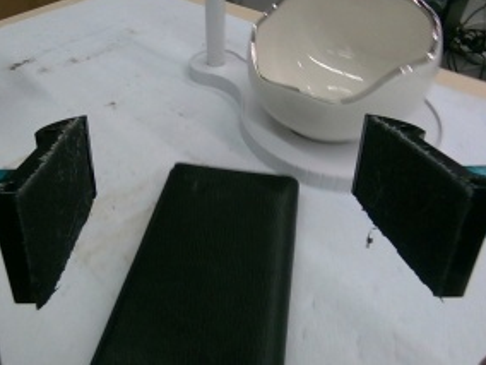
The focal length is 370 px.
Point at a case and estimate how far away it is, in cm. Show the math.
Pixel: (209, 254)
Edges: (132, 263), (289, 277)
Span in the image = √((289 − 132)² + (277 − 263)²) = 158 px
Actual span ≈ 8.9 cm
Depth = focal length × actual span ÷ span in the image = 370 × 8.9 ÷ 158 = 20.8 cm
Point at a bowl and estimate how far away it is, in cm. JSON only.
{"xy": [346, 64], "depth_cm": 30.4}
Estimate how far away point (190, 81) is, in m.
0.401
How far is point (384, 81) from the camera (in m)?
0.226
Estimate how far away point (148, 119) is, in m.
0.354
